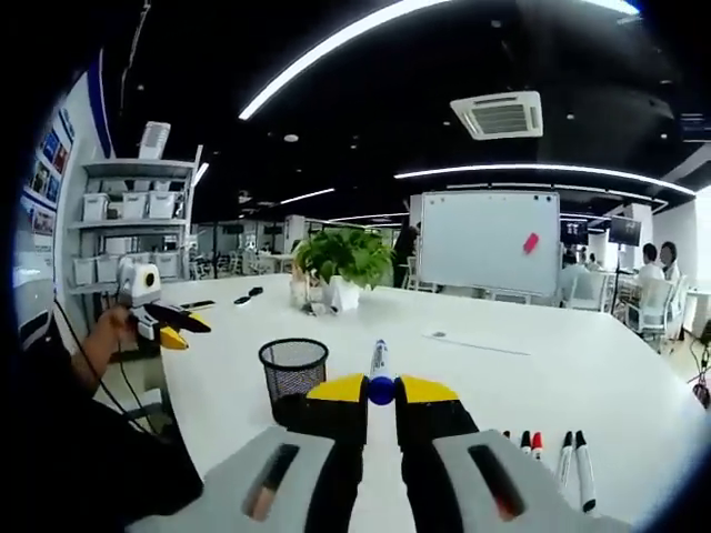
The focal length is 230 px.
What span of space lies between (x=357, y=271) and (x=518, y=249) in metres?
0.97

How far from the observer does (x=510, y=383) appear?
330 millimetres

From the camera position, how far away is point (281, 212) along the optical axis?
5.64 m

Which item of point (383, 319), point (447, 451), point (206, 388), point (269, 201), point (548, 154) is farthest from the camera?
point (269, 201)

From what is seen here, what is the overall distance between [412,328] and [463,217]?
956 mm

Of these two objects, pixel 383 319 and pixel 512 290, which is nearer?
pixel 383 319

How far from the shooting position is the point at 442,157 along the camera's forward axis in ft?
11.36

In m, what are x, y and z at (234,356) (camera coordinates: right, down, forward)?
(-0.294, 0.183, 0.414)

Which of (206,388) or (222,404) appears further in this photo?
(206,388)

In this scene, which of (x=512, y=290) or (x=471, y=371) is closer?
(x=471, y=371)

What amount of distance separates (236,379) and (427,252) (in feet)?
4.50

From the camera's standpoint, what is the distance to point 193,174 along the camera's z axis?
5.475 ft

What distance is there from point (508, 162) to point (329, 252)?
150.97 inches

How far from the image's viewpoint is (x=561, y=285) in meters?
1.89

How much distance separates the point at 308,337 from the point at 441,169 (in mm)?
4180

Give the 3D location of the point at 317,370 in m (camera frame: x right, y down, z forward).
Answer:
(-0.063, 0.113, 0.246)

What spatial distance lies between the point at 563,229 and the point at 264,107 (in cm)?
426.8

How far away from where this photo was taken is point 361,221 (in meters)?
5.43

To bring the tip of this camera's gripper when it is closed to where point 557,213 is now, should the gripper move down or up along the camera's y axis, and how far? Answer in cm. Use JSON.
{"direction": "up", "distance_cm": 37.7}

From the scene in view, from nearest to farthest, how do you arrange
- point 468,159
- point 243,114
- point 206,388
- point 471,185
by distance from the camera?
point 206,388, point 243,114, point 468,159, point 471,185

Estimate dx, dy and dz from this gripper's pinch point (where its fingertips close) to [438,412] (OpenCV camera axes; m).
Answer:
(0.013, -0.003, -0.055)

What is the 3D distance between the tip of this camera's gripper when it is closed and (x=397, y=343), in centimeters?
44.3

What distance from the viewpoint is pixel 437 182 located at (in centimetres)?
463.8

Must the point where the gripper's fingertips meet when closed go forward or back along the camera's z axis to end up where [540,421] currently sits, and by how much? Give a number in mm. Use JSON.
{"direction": "forward", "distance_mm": 85}

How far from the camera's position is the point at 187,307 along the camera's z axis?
2.297 ft

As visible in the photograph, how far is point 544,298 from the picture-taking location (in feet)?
3.50

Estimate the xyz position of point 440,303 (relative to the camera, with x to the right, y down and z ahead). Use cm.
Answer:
(29.5, 14.1, 98.4)
